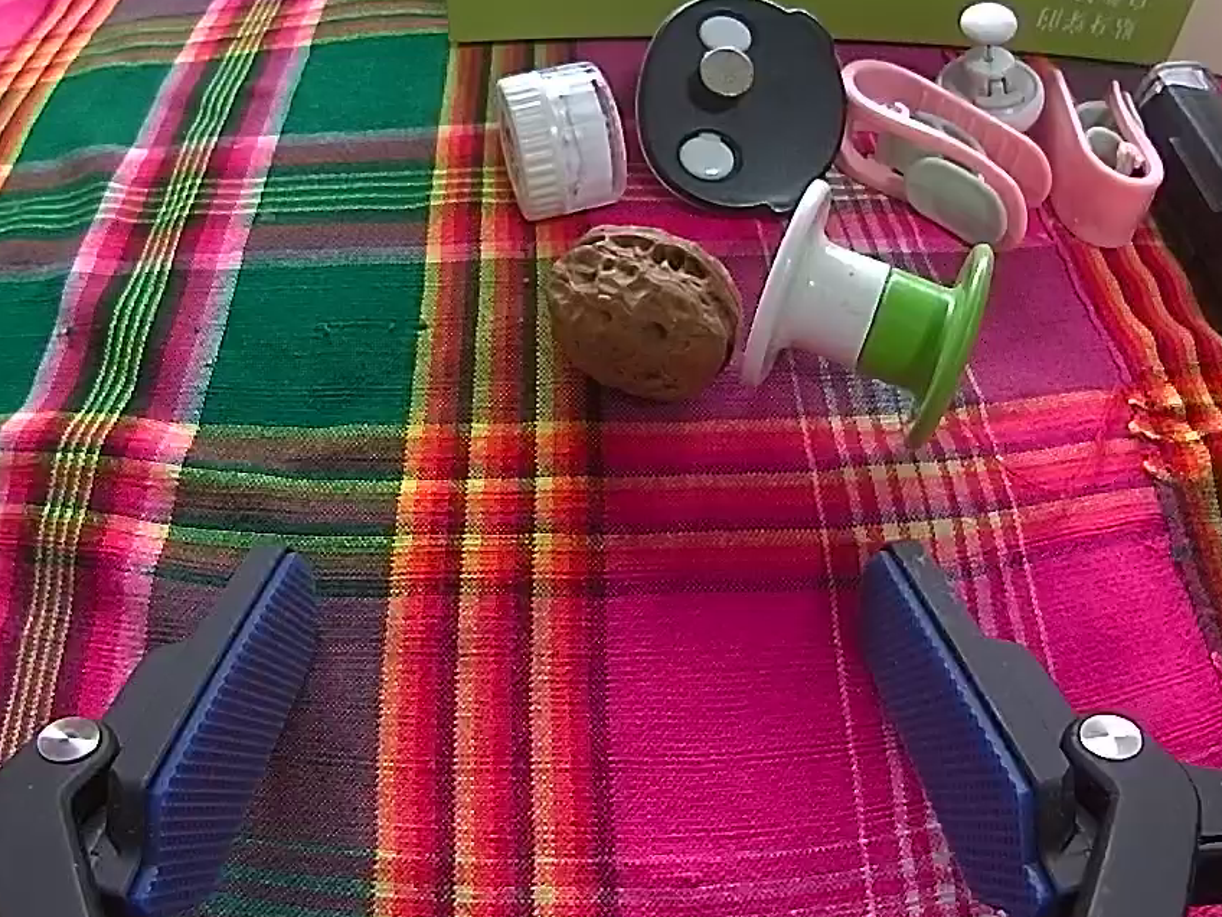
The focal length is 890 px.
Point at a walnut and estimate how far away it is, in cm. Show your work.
Location: (646, 315)
Endpoints: (548, 281), (737, 344)
Size in the image = sqrt((737 - 548)^2 + (344 - 281)^2) = 199 px
Actual size ≈ 3.0 cm
Distance from the camera = focal length * actual size / size in the image = 890 * 3.0 / 199 = 13.4 cm
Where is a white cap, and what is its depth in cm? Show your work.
Location: (559, 142)
Endpoints: (547, 66), (578, 212)
Size in the image = sqrt((578 - 547)^2 + (212 - 66)^2) = 149 px
Actual size ≈ 2.7 cm
Distance from the camera = focal length * actual size / size in the image = 890 * 2.7 / 149 = 16.1 cm
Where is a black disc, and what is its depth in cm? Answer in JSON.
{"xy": [739, 105], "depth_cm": 16.7}
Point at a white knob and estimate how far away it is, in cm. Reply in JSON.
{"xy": [992, 62], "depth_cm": 17.7}
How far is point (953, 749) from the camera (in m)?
0.080
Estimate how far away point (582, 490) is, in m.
0.132
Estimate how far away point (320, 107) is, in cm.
19.6
